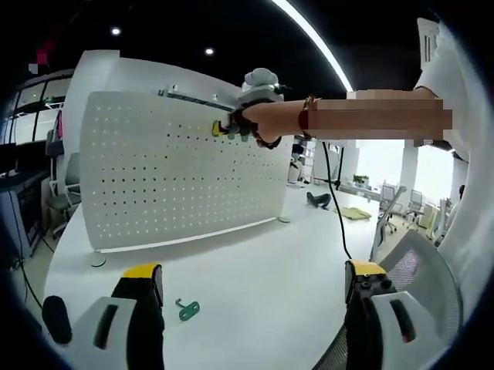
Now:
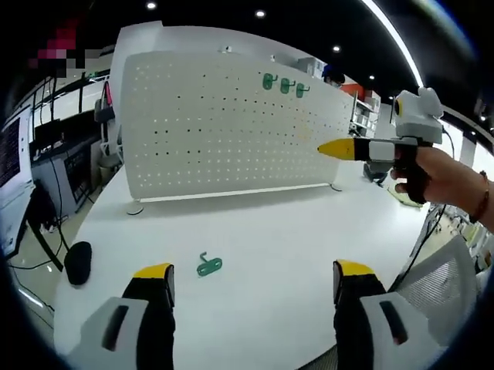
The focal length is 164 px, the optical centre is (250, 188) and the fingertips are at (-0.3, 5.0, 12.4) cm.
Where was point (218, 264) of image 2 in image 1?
[196, 308]
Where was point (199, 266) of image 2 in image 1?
[180, 311]
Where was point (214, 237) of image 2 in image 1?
[184, 282]
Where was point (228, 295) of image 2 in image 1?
[215, 334]
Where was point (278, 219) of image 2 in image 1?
[237, 258]
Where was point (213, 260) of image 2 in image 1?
[191, 305]
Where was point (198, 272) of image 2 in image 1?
[180, 318]
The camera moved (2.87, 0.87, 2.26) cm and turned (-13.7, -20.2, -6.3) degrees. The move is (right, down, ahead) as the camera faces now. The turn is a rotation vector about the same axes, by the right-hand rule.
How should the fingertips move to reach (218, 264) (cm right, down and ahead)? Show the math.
In image 1: (196, 308)
Lens distortion: too large to triangulate
Depth ~ 23.6 cm
Right of the camera ~ -5.1 cm
Down from the camera ~ 12.0 cm
From the fingertips = (right, down, depth) - fingertips = (-5.1, 12.0, 23.6) - (-0.3, 5.0, 12.4) = (-4.8, 7.0, 11.2) cm
Between the fingers? no
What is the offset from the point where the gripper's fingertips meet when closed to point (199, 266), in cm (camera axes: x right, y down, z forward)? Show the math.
In image 1: (180, 311)
Lens distortion: too large to triangulate
Depth ~ 21.7 cm
Right of the camera ~ -7.7 cm
Down from the camera ~ 11.6 cm
From the fingertips = (right, down, depth) - fingertips = (-7.7, 11.6, 21.7) - (-0.3, 5.0, 12.4) = (-7.4, 6.6, 9.3) cm
Between the fingers? no
